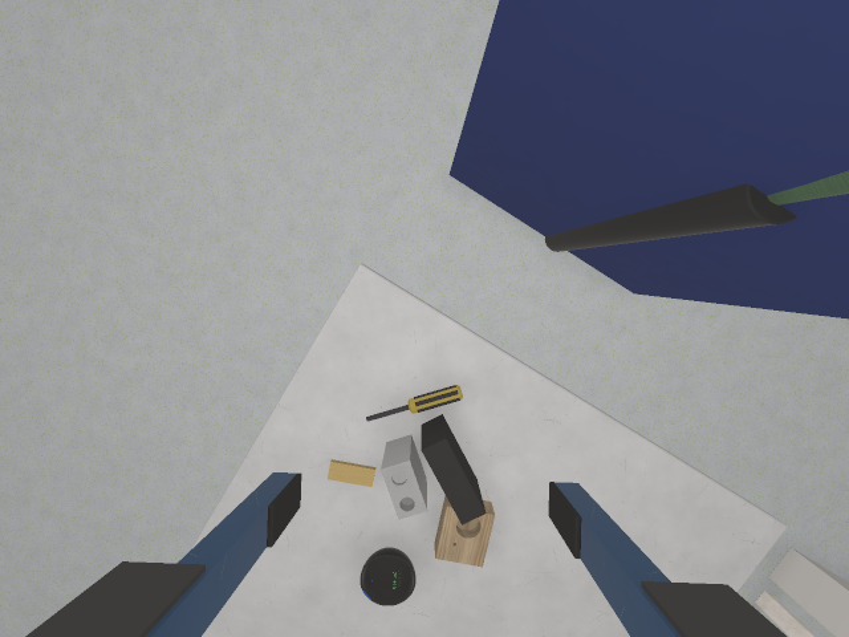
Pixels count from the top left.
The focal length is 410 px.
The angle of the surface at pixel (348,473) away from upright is 89°.
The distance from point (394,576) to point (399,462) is 22.5 cm.
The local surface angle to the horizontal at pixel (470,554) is 0°.
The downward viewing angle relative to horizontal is 83°.
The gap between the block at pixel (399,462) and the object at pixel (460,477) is 1.9 cm.
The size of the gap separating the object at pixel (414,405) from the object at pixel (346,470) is 6.9 cm.
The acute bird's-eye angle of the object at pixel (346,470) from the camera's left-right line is 11°.
